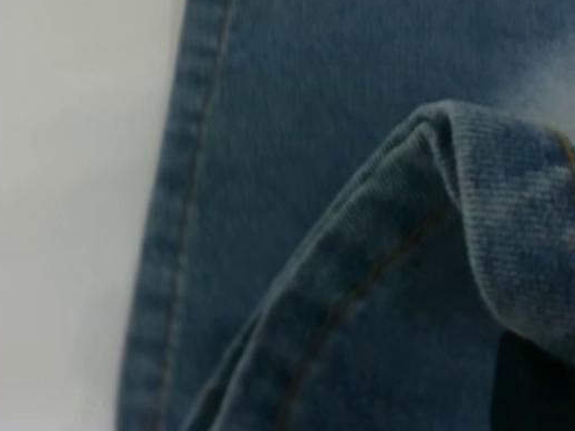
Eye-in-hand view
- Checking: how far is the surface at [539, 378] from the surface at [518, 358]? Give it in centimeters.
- 0.6 centimeters
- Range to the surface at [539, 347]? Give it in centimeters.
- 11.7 centimeters
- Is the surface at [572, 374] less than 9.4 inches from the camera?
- yes
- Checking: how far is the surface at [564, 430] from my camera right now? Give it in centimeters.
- 9.3 centimeters
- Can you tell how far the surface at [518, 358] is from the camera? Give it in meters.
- 0.112 meters
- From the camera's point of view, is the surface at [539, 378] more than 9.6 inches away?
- no
